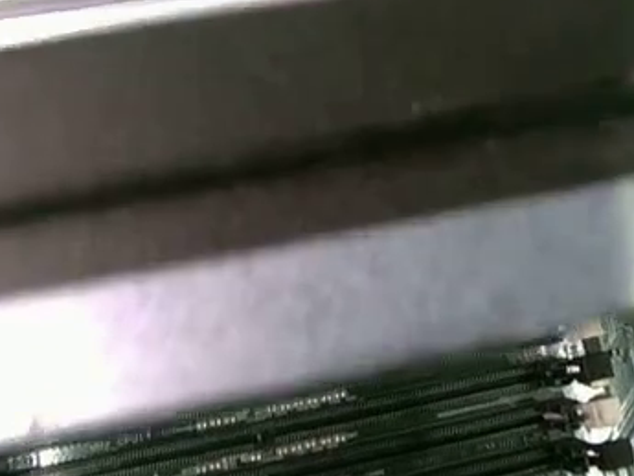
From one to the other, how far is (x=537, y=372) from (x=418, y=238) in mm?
154

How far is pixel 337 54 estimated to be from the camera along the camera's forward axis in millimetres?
35

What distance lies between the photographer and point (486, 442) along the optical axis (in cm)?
17.6

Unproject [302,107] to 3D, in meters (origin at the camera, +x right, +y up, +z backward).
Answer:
(-0.001, 0.006, -0.035)

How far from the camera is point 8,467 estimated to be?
0.570 feet

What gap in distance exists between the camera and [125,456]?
0.176m

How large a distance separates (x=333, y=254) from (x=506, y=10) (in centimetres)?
1.5

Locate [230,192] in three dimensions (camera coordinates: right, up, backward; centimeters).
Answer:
(-0.4, 0.2, -3.5)

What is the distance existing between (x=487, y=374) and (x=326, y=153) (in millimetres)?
154

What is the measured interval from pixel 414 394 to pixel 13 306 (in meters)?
0.153

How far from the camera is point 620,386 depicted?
18.1 cm

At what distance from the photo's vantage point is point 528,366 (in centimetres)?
17.7

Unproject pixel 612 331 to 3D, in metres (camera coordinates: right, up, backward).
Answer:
(0.077, -0.024, -0.183)

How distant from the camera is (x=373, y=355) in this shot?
0.034 m

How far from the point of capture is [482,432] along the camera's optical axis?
177 millimetres

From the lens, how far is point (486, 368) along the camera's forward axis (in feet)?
0.585
